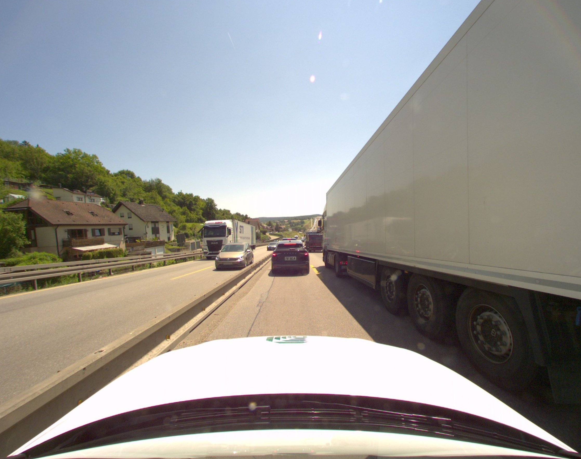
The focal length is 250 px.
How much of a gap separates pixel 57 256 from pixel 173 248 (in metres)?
26.3

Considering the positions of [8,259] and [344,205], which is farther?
[8,259]

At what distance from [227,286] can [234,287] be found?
0.56m

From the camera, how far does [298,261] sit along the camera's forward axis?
11187 millimetres

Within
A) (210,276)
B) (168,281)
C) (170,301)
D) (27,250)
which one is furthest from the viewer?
(27,250)

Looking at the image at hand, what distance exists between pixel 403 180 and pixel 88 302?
26.7 ft

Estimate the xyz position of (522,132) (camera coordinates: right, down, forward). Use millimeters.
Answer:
(1983, -817, 2249)

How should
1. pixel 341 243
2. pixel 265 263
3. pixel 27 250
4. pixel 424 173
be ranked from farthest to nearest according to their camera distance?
pixel 27 250 → pixel 265 263 → pixel 341 243 → pixel 424 173

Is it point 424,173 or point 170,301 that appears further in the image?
point 170,301

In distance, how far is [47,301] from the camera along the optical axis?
6762mm

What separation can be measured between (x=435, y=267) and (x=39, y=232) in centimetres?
4588

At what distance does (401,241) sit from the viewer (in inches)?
178

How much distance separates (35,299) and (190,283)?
4.37 metres

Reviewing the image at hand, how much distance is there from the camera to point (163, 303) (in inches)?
245

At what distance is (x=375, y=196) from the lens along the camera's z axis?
5.90m

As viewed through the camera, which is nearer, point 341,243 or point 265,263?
point 341,243

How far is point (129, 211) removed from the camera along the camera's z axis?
59295mm

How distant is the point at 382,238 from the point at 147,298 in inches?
250

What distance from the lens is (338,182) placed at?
991cm

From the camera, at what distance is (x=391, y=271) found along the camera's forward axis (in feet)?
16.8

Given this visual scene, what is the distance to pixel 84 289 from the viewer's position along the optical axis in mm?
8698

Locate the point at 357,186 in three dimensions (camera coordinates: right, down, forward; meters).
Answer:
(1.90, -1.21, 7.30)

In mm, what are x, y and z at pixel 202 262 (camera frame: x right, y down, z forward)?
(-7351, 2743, 20826)
